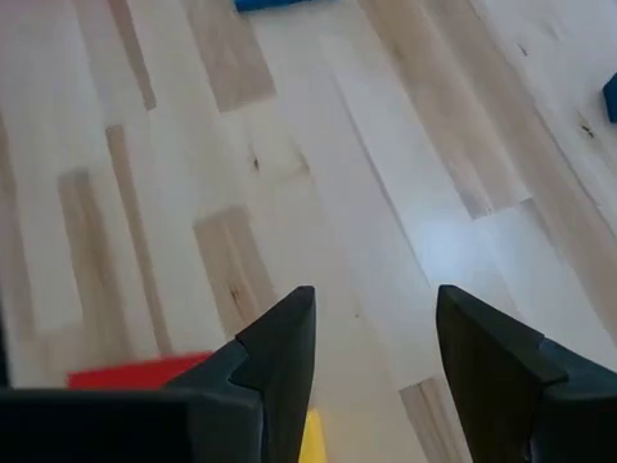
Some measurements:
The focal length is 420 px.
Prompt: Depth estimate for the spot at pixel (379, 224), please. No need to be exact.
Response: The camera is 28 cm from the spot at pixel (379, 224).

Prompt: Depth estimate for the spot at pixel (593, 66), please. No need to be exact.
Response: The camera is 29 cm from the spot at pixel (593, 66).

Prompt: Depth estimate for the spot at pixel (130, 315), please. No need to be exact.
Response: The camera is 28 cm from the spot at pixel (130, 315).

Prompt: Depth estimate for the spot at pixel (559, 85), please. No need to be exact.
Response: The camera is 29 cm from the spot at pixel (559, 85).

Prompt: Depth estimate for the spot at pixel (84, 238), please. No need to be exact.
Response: The camera is 30 cm from the spot at pixel (84, 238).

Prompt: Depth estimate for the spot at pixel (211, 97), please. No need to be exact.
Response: The camera is 32 cm from the spot at pixel (211, 97).

